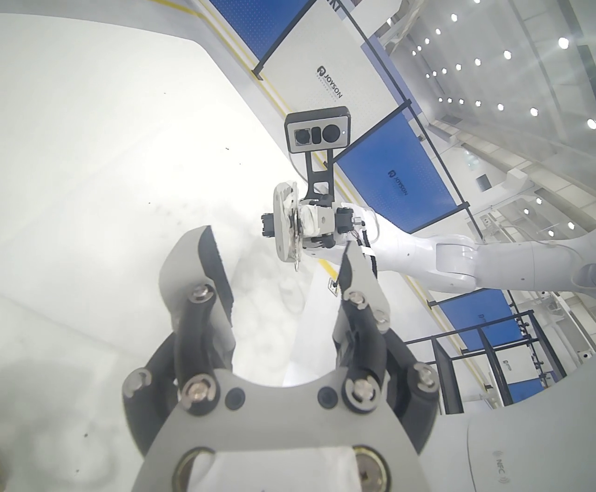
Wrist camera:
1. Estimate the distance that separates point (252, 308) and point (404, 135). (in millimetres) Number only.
3142
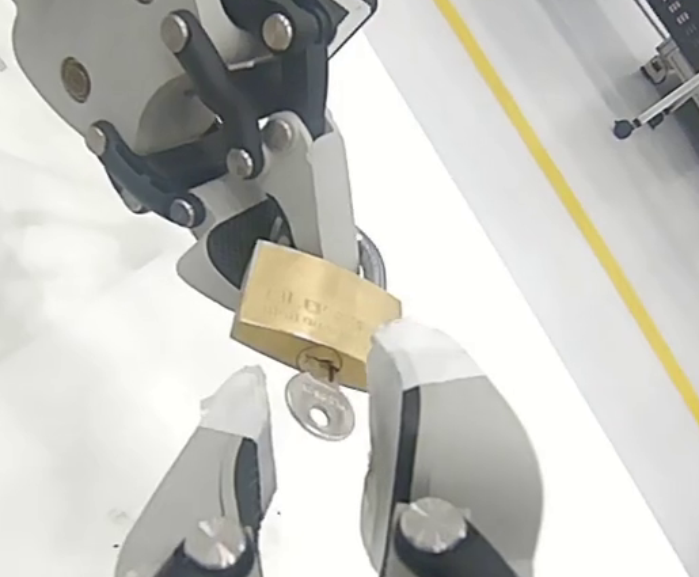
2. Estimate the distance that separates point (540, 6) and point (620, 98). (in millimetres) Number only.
525
